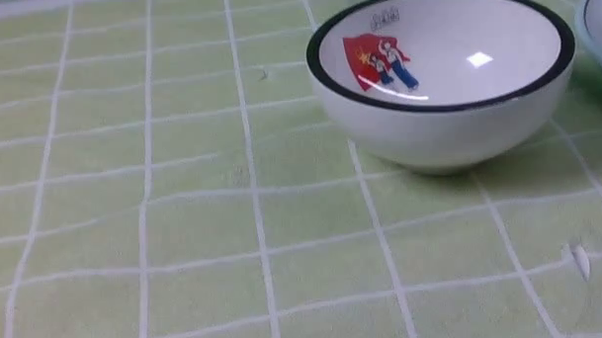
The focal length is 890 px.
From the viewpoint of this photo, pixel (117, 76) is 503 millimeters away.
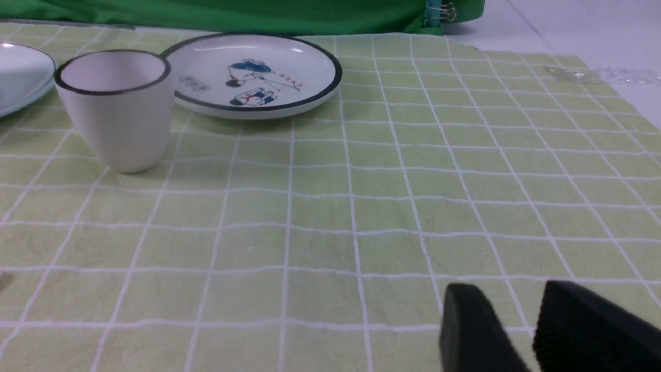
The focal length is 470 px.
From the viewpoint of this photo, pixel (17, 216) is 336 millimeters away.
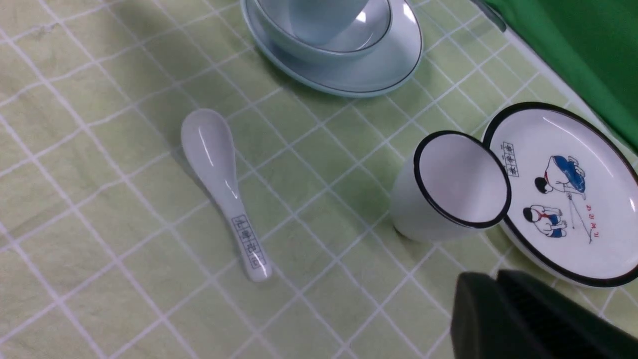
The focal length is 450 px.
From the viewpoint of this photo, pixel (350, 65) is 440 millimeters away.
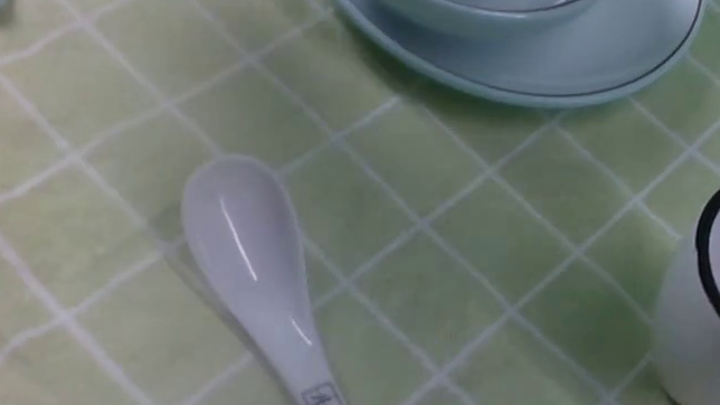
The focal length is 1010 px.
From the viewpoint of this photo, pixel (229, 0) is 460 millimeters away.
